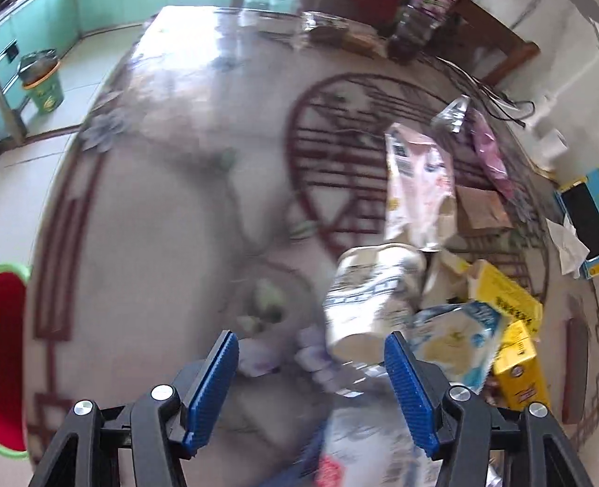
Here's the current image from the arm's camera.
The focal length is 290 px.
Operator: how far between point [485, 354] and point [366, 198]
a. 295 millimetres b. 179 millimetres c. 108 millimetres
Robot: b
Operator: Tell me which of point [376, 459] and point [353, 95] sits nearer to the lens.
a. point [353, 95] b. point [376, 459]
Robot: b
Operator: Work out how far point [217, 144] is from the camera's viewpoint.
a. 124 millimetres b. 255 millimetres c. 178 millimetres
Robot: b
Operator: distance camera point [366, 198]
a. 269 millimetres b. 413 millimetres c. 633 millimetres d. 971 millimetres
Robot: a
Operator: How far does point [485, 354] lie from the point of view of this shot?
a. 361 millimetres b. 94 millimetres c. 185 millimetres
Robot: c
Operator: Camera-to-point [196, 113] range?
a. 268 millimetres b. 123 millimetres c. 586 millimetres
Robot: a
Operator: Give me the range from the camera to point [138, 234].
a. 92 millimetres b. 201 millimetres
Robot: b
